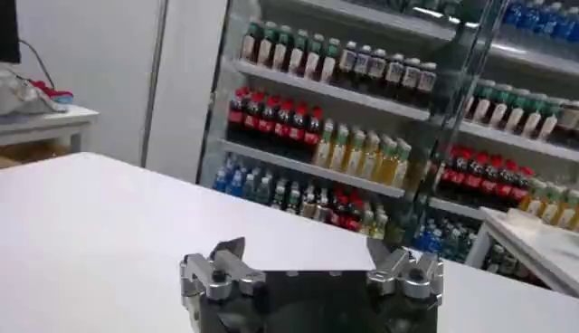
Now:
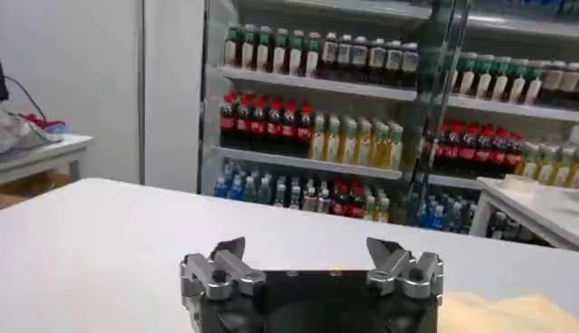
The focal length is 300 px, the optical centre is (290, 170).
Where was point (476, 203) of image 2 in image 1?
[475, 232]
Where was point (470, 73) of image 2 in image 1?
[486, 101]
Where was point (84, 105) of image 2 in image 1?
[96, 80]
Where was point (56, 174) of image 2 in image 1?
[57, 144]
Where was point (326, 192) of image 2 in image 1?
[325, 200]
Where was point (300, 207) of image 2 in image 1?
[297, 212]
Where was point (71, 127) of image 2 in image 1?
[79, 100]
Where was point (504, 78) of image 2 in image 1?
[520, 110]
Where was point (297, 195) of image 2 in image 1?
[295, 199]
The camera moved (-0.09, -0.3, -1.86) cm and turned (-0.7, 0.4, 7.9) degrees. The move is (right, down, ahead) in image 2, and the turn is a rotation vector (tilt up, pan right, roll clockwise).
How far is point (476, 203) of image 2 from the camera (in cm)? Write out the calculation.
In image 1: (475, 232)
Lens distortion: small
Corrected for the turn = (475, 232) rotated by (0.7, -0.4, -7.9) degrees = (478, 202)
Shift in x = 478 - 476 = 2 px, too small to triangulate
Depth ≈ 146.6 cm
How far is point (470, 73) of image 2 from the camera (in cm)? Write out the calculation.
In image 1: (486, 101)
Lens distortion: small
Corrected for the turn = (486, 101) rotated by (0.7, -0.4, -7.9) degrees = (472, 71)
Shift in x = 472 - 470 = 2 px, too small to triangulate
Depth ≈ 130.0 cm
